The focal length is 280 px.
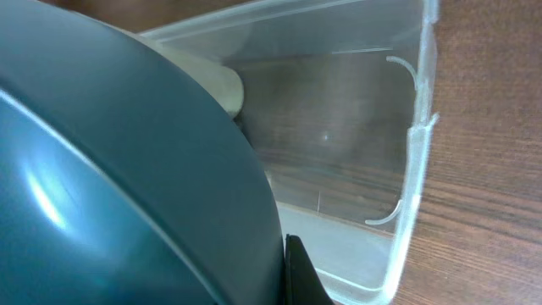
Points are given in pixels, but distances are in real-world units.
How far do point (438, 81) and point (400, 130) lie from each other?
46mm

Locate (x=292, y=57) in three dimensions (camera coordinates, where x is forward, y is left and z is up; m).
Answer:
(0.291, -0.025, 0.100)

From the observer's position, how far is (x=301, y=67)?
0.936 ft

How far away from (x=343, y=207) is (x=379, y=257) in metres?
0.058

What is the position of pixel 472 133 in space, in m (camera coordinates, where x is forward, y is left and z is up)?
(0.200, -0.150, 0.013)

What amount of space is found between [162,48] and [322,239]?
0.776ft

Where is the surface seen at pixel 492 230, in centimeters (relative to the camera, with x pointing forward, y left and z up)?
(19.4, -15.9, -5.6)

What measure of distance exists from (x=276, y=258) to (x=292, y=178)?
0.225 meters

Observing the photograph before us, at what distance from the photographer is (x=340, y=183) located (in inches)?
10.35

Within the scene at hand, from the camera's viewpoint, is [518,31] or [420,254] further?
[420,254]

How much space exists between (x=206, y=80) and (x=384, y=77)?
17.3cm

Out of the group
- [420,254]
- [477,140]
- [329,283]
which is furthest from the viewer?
[420,254]

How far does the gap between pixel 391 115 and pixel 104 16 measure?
63.2 centimetres

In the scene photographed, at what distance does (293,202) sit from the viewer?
295 millimetres

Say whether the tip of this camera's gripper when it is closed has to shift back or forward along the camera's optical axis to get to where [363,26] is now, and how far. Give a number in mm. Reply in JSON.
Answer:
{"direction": "forward", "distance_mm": 95}

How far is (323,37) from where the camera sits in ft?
0.735

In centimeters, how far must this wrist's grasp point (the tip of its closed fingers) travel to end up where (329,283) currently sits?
10.3

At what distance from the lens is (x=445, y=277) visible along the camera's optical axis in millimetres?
212

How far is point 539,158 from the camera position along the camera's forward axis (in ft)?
0.586

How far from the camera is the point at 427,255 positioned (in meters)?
0.219

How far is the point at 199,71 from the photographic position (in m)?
0.284

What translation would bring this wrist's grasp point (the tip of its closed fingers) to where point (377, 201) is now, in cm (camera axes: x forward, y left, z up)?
(14.7, -9.6, -0.9)

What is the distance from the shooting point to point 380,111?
0.782ft

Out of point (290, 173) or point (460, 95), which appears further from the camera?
point (290, 173)

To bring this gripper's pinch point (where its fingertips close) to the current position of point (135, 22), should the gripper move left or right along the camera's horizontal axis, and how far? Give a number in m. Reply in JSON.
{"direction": "left", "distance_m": 0.243}

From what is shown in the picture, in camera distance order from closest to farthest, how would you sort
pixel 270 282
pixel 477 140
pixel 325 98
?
1. pixel 270 282
2. pixel 477 140
3. pixel 325 98

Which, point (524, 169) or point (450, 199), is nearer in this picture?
point (524, 169)
